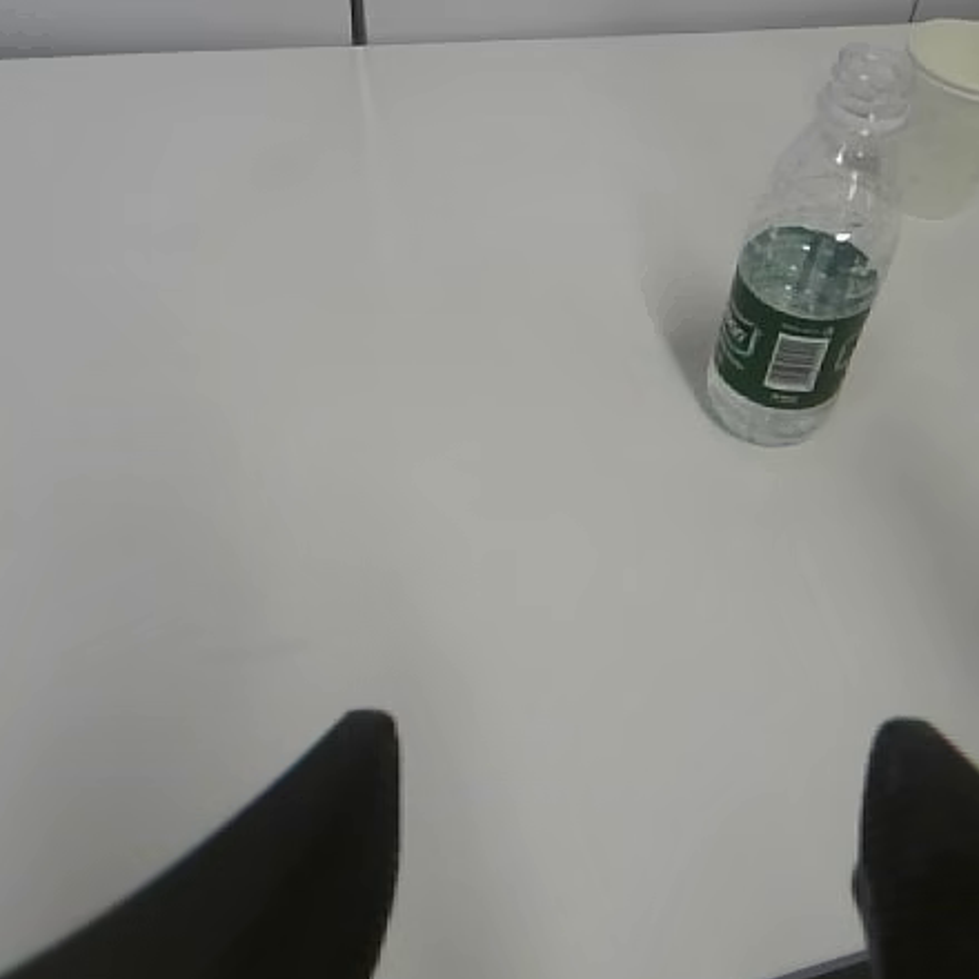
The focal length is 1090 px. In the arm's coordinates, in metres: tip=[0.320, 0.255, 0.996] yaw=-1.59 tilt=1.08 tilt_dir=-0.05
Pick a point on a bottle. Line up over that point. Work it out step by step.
Bottle: at (824, 234)
Going straight down, the gripper lands: below the picture
Gap right in the picture ≈ 0.073 m
Gap up in the picture ≈ 0.266 m
Picture right, in the arm's axes = (cos(yaw), sin(yaw)) = (cos(-1.59), sin(-1.59)) = (-0.019, -1.000)
Picture up, in the arm's axes = (-sin(yaw), cos(yaw)) = (1.000, -0.019)
Move = gap right * picture right + gap up * picture up = 0.073 * (-0.019, -1.000) + 0.266 * (1.000, -0.019) = (0.265, -0.078) m
New position = tip + move = (0.320, 0.255) + (0.265, -0.078) = (0.585, 0.177) m
Distance to move = sqrt(0.265^2 + (-0.078)^2) = 0.276 m
Lined up before the move (within 0.02 m)? 0.276 >= 0.02, so no
